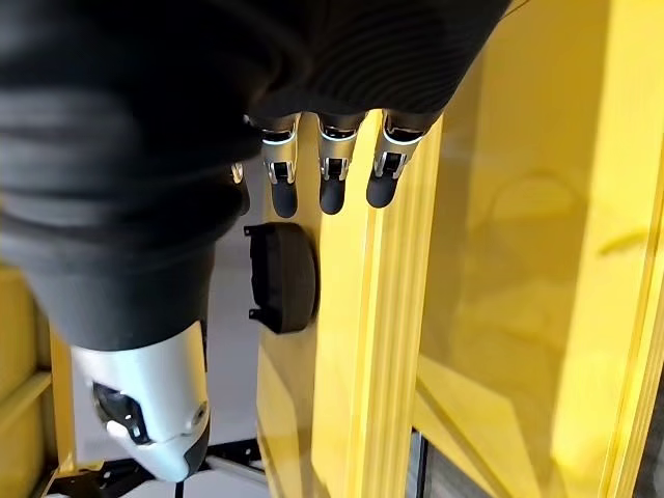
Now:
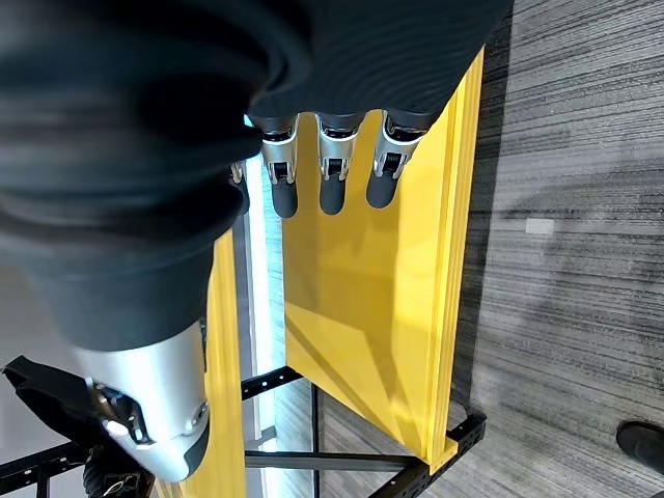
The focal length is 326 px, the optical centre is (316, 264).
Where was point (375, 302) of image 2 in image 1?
[531, 369]
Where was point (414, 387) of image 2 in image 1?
[580, 484]
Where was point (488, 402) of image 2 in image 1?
out of view
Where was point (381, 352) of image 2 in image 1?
[534, 430]
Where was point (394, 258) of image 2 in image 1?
[566, 323]
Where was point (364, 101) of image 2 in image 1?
on the gripper
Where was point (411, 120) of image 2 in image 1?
on the gripper
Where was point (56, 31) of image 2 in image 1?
on the gripper
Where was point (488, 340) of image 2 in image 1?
out of view
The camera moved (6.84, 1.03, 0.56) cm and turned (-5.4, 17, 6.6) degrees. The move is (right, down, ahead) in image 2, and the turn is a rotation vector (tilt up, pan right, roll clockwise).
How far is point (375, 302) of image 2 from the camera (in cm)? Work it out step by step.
In image 1: (531, 369)
Lens distortion: small
Corrected for the turn = (531, 369) rotated by (5.4, -17, -6.6) degrees = (416, 308)
Shift in x = 416 - 375 = 41 px
Pixels from centre = 416 - 316 = 100 px
Depth = (focal length · move right - pixels from centre · move ahead) / shift = (326 · 6.84 - 100 · 0.56) / 41 = (2229.84 - 56) / 41 = 2173.84 / 41 = 53.0 cm
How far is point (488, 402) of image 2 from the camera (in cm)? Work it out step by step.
In image 1: out of view, so can't triangulate
Estimated depth ≈ 58.1 cm
